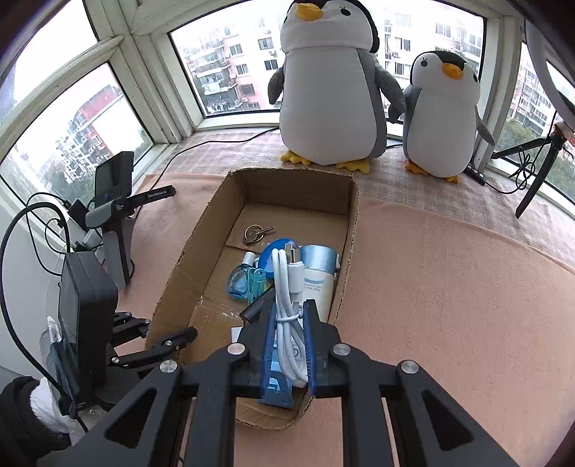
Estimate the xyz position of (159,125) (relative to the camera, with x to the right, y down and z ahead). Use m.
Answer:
(-0.344, -0.332, 0.450)

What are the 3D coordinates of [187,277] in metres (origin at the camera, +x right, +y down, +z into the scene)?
(-0.118, 0.032, 0.238)

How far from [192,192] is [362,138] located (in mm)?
309

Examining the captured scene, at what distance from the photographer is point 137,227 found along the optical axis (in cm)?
36.7

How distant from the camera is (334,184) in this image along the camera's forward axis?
25.3 centimetres

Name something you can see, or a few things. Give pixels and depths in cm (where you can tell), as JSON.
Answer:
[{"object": "coiled white cable", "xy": [288, 305]}, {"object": "cardboard box", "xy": [173, 280], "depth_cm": 21.7}]

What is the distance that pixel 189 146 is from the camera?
1.593ft

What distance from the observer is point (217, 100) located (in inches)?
18.00

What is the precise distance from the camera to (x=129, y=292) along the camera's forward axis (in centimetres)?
29.2

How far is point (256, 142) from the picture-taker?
42.8 cm

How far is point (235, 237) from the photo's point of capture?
0.970ft

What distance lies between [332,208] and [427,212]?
0.143 m

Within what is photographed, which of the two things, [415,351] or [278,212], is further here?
[278,212]

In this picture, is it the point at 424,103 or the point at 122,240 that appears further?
the point at 122,240

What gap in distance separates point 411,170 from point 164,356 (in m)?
0.432

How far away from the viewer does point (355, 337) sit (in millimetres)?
214

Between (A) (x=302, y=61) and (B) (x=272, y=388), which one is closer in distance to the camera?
(B) (x=272, y=388)

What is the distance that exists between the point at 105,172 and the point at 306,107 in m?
0.340
